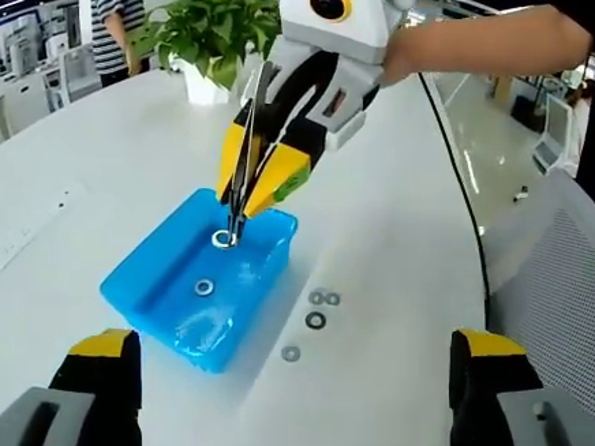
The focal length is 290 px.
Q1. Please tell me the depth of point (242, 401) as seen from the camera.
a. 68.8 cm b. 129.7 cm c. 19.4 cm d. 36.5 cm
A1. c. 19.4 cm

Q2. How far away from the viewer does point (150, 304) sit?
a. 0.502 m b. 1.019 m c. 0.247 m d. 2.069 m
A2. c. 0.247 m

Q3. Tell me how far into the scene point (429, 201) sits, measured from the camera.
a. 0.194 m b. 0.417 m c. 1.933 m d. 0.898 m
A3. b. 0.417 m

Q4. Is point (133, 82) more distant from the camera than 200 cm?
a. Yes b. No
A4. b. No

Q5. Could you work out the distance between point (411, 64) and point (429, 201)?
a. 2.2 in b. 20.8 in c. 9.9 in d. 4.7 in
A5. c. 9.9 in

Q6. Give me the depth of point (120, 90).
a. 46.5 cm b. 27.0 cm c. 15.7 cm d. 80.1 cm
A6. d. 80.1 cm

